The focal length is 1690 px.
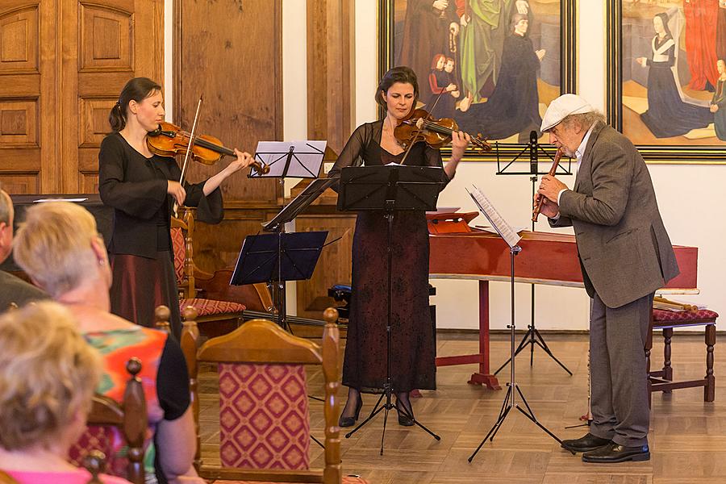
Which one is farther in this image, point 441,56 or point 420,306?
point 441,56

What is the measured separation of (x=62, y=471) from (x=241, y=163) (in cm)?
531

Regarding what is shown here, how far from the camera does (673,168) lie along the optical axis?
548 inches

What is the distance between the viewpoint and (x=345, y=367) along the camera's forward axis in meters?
8.85

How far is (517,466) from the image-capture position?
7.45 m

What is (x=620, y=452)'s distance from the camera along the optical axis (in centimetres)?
754

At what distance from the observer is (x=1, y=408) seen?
2.48 metres

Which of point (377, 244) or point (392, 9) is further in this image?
point (392, 9)

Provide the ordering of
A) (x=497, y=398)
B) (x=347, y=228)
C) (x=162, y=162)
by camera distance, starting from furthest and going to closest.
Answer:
(x=347, y=228), (x=497, y=398), (x=162, y=162)

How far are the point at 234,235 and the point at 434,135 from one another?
14.9ft

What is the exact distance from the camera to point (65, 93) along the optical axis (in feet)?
43.1

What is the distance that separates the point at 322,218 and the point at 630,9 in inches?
126

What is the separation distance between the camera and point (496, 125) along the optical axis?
14.0 meters

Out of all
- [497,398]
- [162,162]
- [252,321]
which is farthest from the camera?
[497,398]

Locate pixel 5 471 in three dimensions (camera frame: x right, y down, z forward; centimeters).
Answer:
(-55, 35, 258)

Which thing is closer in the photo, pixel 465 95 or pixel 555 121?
pixel 555 121

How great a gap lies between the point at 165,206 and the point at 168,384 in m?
3.83

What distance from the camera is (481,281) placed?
10.8 m

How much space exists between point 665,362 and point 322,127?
4.04 metres

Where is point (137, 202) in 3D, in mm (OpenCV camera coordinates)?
(-937, -166, 7046)

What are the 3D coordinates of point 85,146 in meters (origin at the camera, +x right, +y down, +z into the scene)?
(-2.15, -0.74, 13.13)

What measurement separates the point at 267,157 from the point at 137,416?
6.75 metres

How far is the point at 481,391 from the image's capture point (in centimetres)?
1026
